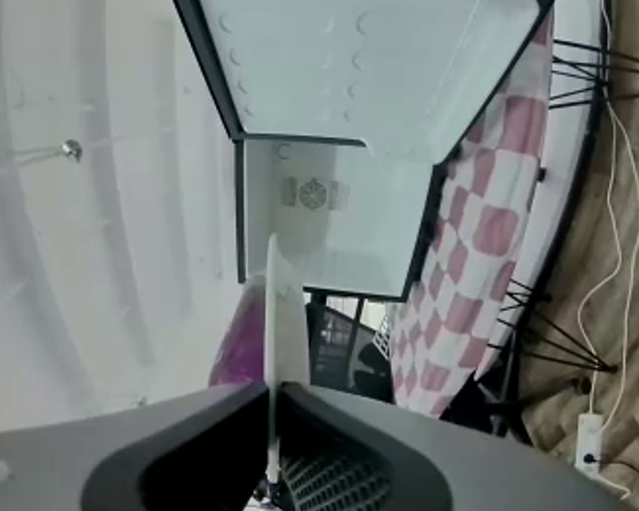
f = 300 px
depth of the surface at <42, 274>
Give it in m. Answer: Roughly 2.244 metres
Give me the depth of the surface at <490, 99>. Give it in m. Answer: Roughly 0.430 metres
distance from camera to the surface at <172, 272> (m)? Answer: Roughly 3.935 metres
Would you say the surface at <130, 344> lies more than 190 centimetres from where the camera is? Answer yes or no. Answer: Yes
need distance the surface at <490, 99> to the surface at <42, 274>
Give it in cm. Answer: Roughly 358.5 centimetres
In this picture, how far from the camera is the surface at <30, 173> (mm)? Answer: Roughly 1903 millimetres
